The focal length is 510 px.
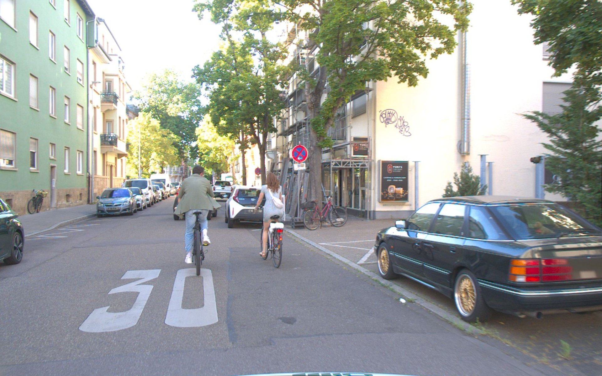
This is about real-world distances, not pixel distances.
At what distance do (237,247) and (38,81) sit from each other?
18970mm

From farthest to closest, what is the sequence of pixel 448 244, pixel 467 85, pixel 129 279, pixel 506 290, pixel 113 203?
pixel 113 203 → pixel 467 85 → pixel 129 279 → pixel 448 244 → pixel 506 290

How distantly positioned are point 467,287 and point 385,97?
15.1 meters

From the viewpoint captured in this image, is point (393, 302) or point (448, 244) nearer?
point (448, 244)

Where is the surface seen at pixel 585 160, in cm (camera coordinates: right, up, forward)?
(516, 42, 933)

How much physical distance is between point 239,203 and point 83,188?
2172 centimetres

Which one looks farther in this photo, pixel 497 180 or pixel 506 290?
pixel 497 180

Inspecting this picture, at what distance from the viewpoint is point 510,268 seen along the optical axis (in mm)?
5300

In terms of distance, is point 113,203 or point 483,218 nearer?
point 483,218

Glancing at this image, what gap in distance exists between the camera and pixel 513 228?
5.63 m

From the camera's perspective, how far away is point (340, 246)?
13064 mm

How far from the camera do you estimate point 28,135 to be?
2412cm

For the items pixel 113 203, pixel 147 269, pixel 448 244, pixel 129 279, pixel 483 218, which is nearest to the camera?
pixel 483 218

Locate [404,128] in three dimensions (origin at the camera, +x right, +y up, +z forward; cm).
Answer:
(403, 218, 2061)

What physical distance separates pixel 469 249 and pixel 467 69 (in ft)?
53.5

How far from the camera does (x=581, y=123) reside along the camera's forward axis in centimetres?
950

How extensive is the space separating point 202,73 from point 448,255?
29.8 m

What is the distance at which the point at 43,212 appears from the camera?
25.1m

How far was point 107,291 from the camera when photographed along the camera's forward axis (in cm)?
724

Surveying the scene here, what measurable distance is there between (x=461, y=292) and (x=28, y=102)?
947 inches

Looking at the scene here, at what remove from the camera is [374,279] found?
8.61 metres

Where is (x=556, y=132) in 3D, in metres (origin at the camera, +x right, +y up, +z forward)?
(4.74, 0.96, 9.59)

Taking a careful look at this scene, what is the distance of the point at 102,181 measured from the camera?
41.9 metres
